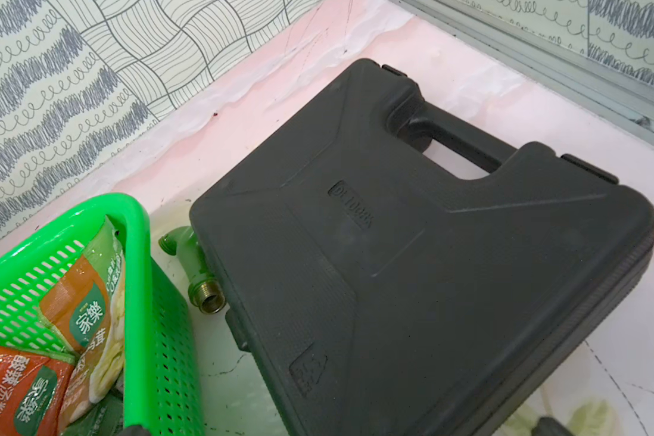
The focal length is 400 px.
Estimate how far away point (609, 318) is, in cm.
20.8
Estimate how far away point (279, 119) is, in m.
0.440
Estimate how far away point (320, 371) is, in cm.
18.7
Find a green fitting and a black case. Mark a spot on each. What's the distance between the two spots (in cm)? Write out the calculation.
Green fitting: pixel (180, 242), depth ~ 35.8 cm
Black case: pixel (414, 286), depth ~ 19.2 cm
Offset across the image ~ 17.7 cm
Depth offset = 35.8 - 19.2 = 16.6 cm
Total distance = sqrt(offset across the image**2 + depth offset**2) = sqrt(17.7**2 + 16.6**2) = 24.3 cm
